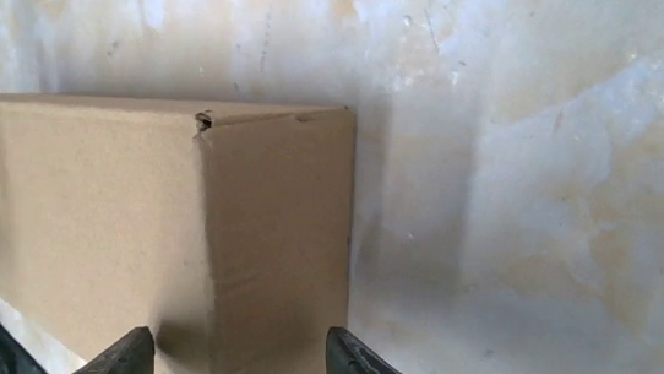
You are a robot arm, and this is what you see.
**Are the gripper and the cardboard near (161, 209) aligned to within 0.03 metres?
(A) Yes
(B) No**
(B)

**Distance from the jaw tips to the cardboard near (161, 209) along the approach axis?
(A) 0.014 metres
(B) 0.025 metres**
(A)

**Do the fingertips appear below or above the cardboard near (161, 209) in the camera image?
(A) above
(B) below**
(B)

